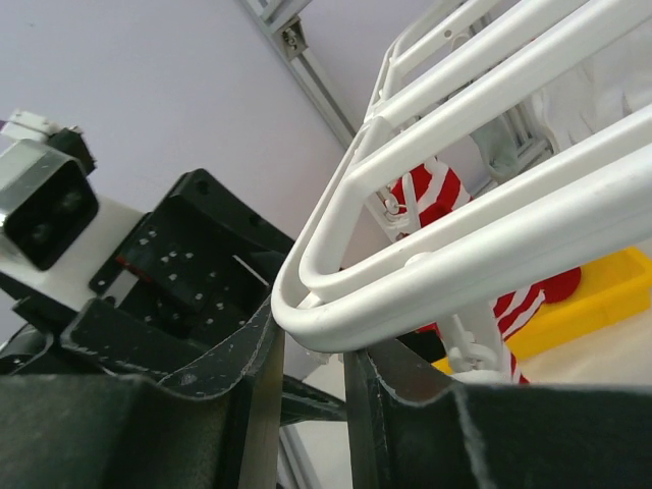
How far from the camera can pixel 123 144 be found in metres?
0.569

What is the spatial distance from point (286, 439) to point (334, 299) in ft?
1.952

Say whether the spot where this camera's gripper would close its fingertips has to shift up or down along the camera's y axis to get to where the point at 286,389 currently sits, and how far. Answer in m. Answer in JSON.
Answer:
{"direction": "down", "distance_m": 0.040}

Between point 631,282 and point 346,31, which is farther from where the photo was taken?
point 346,31

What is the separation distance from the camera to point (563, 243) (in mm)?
72

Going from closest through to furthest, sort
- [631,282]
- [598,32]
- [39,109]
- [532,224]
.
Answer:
1. [532,224]
2. [598,32]
3. [631,282]
4. [39,109]

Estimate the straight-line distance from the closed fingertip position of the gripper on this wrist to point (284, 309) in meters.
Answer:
0.043

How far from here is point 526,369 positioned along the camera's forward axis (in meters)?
0.483

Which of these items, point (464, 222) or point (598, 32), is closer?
point (464, 222)

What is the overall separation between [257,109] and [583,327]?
533 millimetres

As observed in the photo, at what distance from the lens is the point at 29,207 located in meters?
0.151

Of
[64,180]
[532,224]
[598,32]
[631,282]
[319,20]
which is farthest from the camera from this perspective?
[319,20]

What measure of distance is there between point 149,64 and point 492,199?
0.597 metres

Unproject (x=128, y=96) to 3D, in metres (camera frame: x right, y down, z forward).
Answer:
(-0.276, -0.213, 0.555)

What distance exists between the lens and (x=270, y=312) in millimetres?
118

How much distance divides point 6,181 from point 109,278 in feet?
0.188

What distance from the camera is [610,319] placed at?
0.456 meters

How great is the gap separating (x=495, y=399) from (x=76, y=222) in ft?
0.644

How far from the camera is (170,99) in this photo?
0.573 m

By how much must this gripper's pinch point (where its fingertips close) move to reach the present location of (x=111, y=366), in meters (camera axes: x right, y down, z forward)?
(-0.084, 0.028, 0.012)

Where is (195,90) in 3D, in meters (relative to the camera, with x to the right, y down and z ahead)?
(-0.191, -0.231, 0.581)

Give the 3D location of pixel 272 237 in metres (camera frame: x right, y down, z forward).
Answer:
(-0.028, -0.005, 0.210)

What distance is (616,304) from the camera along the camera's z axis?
0.441 meters

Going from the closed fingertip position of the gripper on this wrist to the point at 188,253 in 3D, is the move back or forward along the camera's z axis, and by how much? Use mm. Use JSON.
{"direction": "forward", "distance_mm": 54}

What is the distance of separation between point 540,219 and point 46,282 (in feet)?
0.627

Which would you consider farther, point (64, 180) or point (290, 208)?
point (290, 208)

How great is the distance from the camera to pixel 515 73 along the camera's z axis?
0.133 meters
